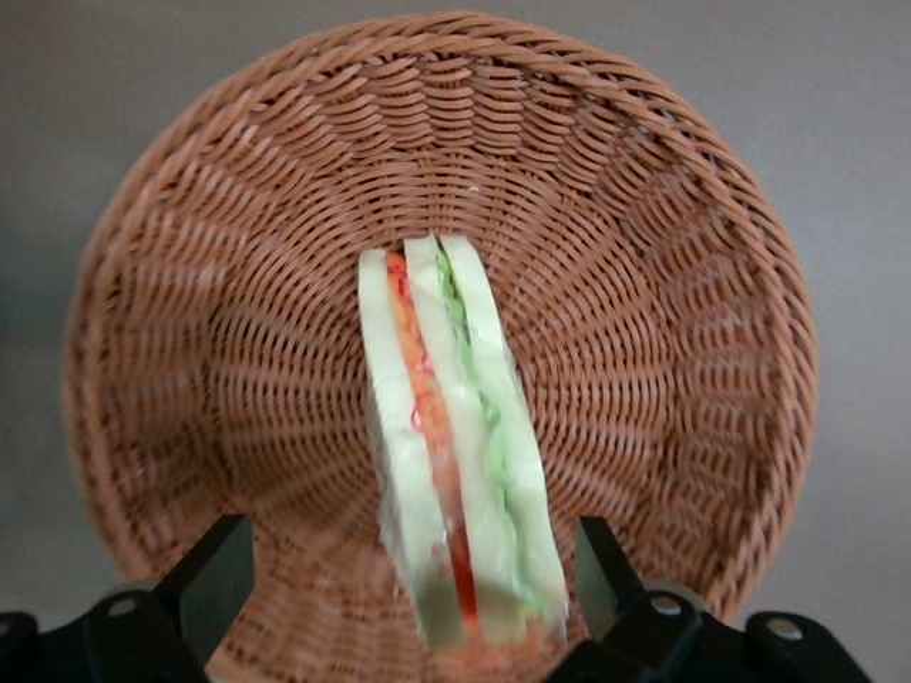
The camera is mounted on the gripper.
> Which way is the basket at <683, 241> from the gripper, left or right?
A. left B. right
B
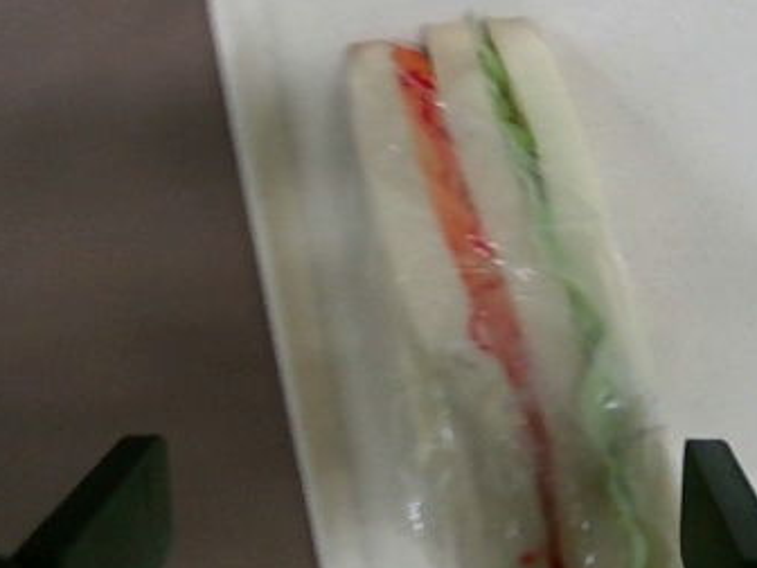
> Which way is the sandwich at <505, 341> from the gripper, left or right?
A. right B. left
A
